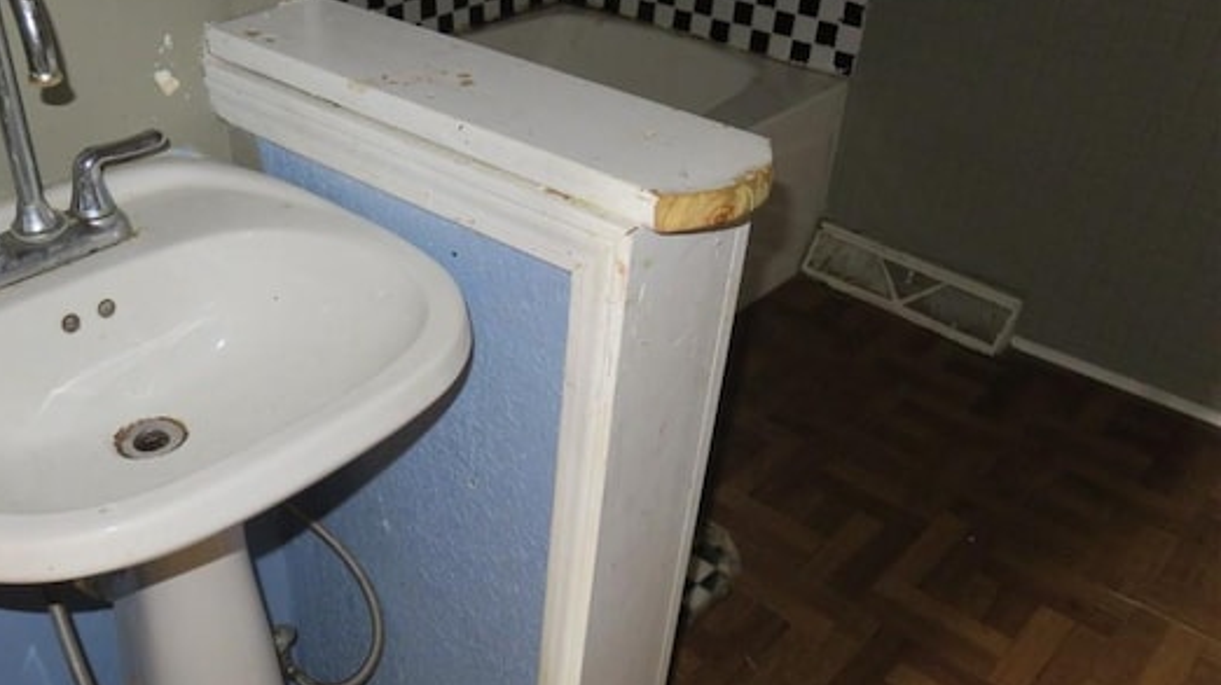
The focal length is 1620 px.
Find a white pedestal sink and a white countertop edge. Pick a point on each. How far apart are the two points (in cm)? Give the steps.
White pedestal sink: pixel (150, 461), depth ~ 163.0 cm
White countertop edge: pixel (492, 106), depth ~ 167.7 cm
Difference in the image plane ~ 50.1 cm
Depth difference = 167.7 - 163.0 = 4.7 cm
Total distance = sqrt(difference in the image plane**2 + depth difference**2) = sqrt(50.1**2 + 4.7**2) = 50.3 cm
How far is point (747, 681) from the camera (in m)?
2.511
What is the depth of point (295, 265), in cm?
177.6
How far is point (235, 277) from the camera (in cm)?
178.2
